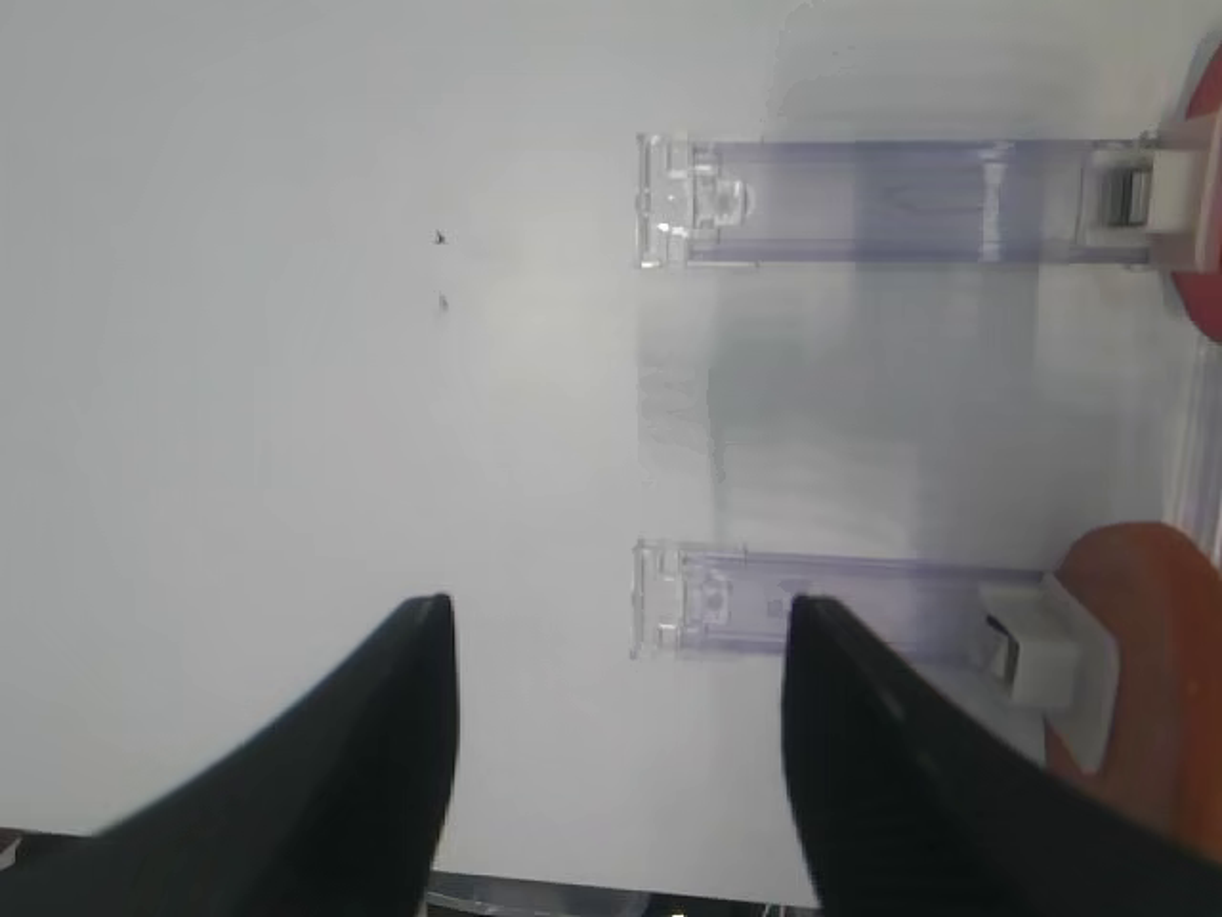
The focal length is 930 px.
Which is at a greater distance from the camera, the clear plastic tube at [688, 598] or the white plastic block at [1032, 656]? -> It's the clear plastic tube.
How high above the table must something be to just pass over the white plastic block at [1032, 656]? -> Its top is 42 mm up.
